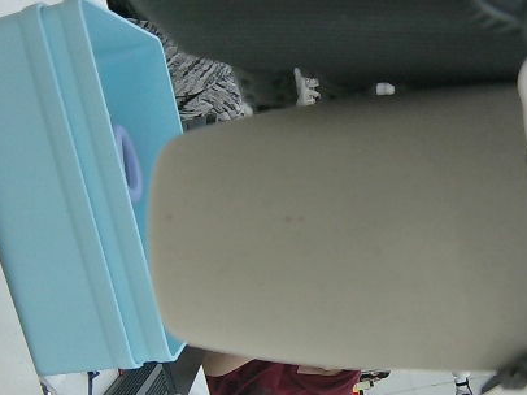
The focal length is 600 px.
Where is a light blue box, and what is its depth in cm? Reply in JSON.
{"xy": [64, 187], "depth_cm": 50.9}
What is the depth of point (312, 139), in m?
0.127
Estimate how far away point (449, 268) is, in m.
0.114
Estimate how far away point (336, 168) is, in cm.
12.2
